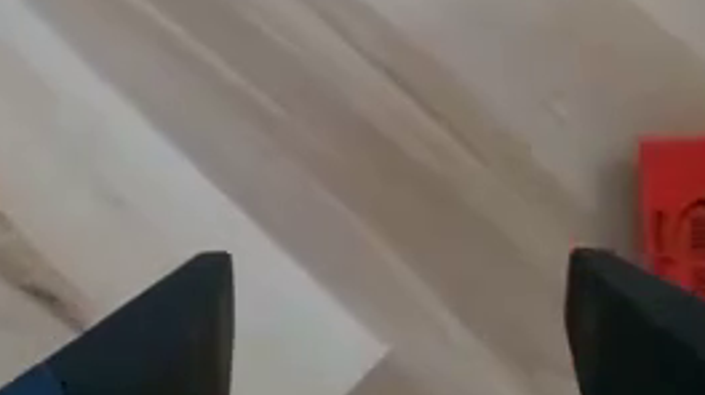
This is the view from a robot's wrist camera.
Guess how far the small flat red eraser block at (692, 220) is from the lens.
0.168 m

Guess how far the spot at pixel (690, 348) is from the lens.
0.080 m

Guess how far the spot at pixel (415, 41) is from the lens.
0.180 m

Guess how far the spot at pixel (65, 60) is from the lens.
0.198 m

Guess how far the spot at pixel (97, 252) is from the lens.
0.205 m

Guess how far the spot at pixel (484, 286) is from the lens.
0.186 m

